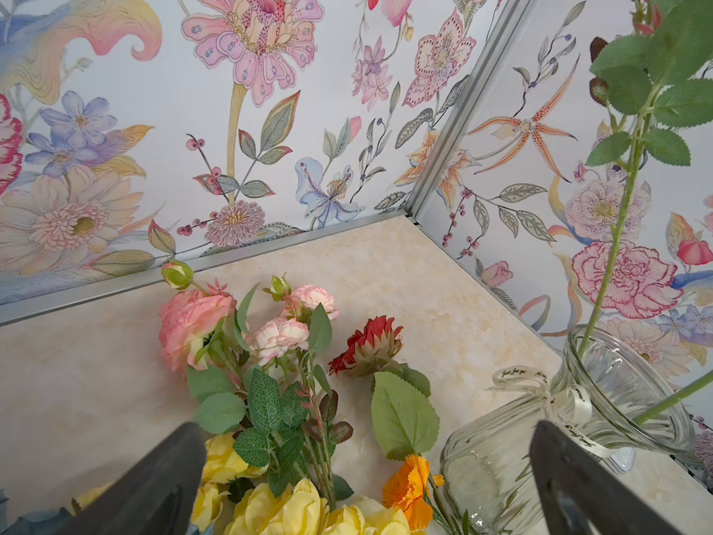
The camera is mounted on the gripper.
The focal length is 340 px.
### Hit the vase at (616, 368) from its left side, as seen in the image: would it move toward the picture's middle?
no

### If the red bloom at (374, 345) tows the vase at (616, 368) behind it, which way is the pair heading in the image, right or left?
left

